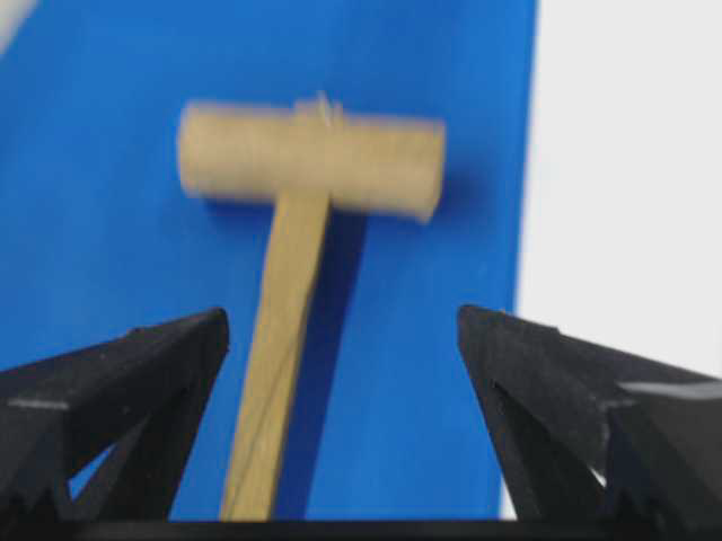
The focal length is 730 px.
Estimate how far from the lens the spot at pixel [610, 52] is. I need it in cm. Estimated at 40.4 cm.
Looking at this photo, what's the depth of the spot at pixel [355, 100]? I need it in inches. Close to 15.7 in.
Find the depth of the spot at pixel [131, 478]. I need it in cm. 11.8 cm from the camera.
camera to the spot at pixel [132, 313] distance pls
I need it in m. The camera is 0.338 m from the spot at pixel [132, 313].
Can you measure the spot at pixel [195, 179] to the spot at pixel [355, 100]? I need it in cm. Estimated: 10.2 cm.
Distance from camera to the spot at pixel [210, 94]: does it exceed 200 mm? Yes
